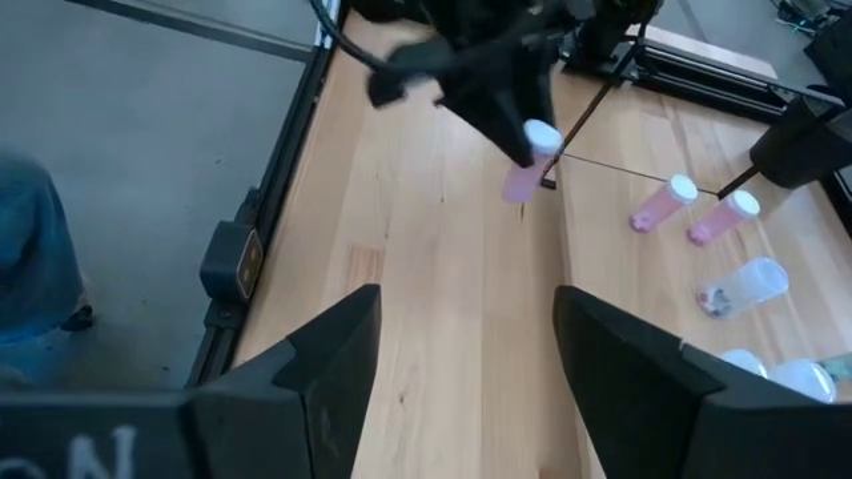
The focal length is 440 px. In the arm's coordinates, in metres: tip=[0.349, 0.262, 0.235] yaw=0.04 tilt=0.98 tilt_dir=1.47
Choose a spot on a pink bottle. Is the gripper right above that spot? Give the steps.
Pink bottle: at (675, 194)
Where the gripper would land: (366, 457)
Offset right in the picture ≈ 0.247 m
Offset up in the picture ≈ 0.203 m
Picture right, in the arm's axes = (cos(yaw), sin(yaw)) = (cos(0.04), sin(0.04)) = (0.999, 0.040)
Picture up, in the arm's axes = (-sin(yaw), cos(yaw)) = (-0.040, 0.999)
Move = offset right · picture right + offset up · picture up = 0.247 · (0.999, 0.040) + 0.203 · (-0.040, 0.999) = (0.239, 0.213) m
New position = tip + move = (0.349, 0.262) + (0.239, 0.213) = (0.588, 0.475) m
Length of the move = √(0.239² + 0.213²) = 0.320 m
Lined up (within 0.02 m)? 0.320 ≥ 0.02, so no
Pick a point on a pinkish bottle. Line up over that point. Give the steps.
Pinkish bottle: at (542, 135)
Where the gripper would land: (366, 457)
Offset right in the picture ≈ 0.091 m
Offset up in the picture ≈ 0.181 m
Picture right, in the arm's axes = (cos(yaw), sin(yaw)) = (cos(0.04), sin(0.04)) = (0.999, 0.040)
Picture up, in the arm's axes = (-sin(yaw), cos(yaw)) = (-0.040, 0.999)
Move = offset right · picture right + offset up · picture up = 0.091 · (0.999, 0.040) + 0.181 · (-0.040, 0.999) = (0.084, 0.184) m
New position = tip + move = (0.349, 0.262) + (0.084, 0.184) = (0.433, 0.446) m
Length of the move = √(0.084² + 0.184²) = 0.202 m
Lined up already (within 0.02 m)? 0.202 ≥ 0.02, so no
